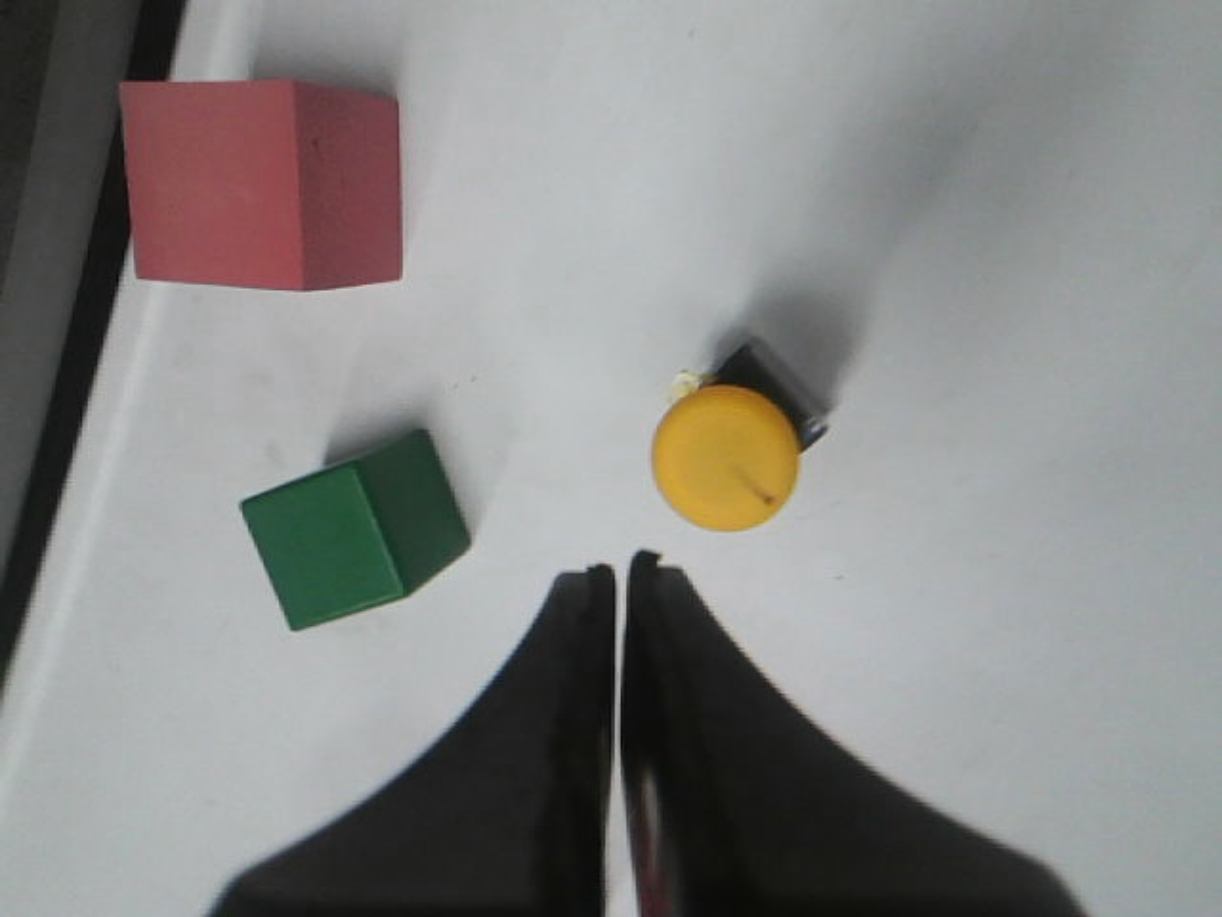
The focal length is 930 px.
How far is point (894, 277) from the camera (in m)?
0.282
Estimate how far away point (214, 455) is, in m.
0.371
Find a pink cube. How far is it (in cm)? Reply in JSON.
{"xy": [260, 180], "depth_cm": 27.1}
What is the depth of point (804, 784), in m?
0.070
